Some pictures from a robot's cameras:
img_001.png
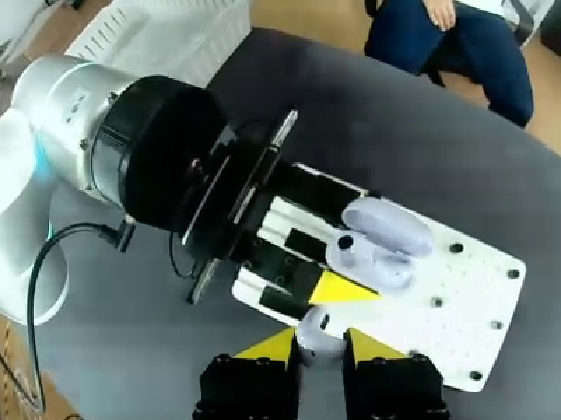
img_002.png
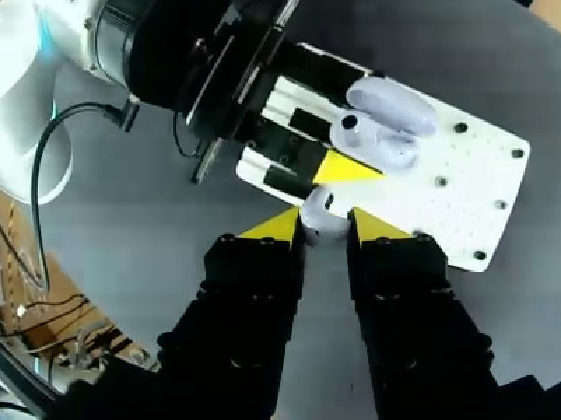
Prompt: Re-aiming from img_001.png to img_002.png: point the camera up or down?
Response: down

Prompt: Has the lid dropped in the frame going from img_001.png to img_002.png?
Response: no

